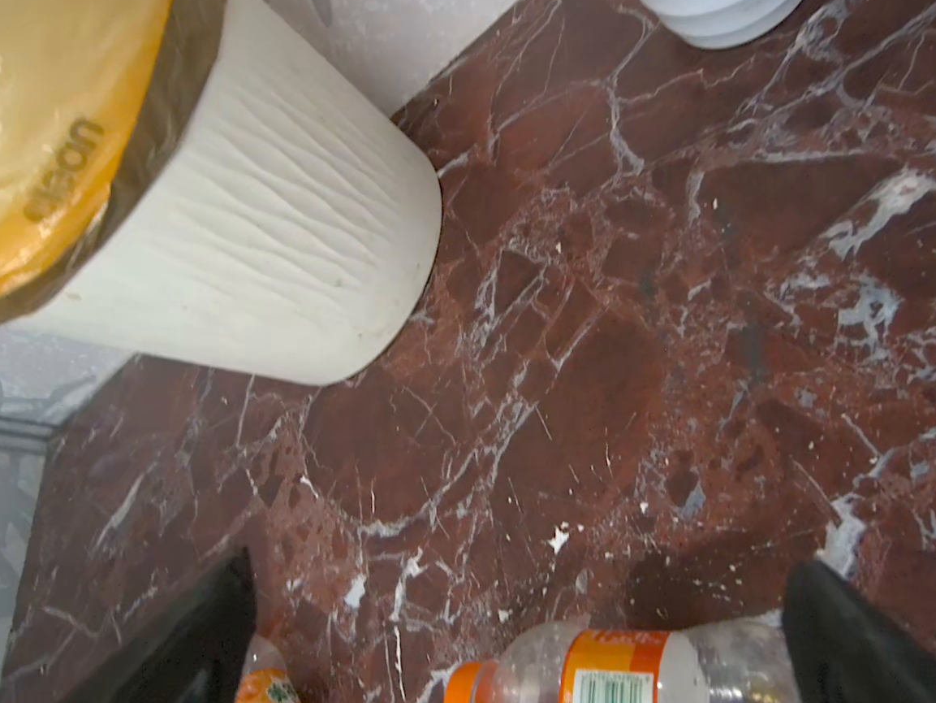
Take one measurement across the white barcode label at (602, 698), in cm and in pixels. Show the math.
True size ≈ 3.1 cm
Edge pixels: (573, 697), (653, 702)
Size in the image = √((653 - 573)² + (702 - 697)²) = 80 px
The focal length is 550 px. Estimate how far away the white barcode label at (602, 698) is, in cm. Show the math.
Distance = focal length · true size / size in the image = 550 · 3.1 / 80 = 21.3 cm
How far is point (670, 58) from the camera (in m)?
0.369
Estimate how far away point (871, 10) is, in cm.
30.1
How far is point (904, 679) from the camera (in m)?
0.066
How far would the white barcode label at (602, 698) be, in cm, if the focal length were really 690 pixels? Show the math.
Distance = focal length · true size / size in the image = 690 · 3.1 / 80 = 26.7 cm
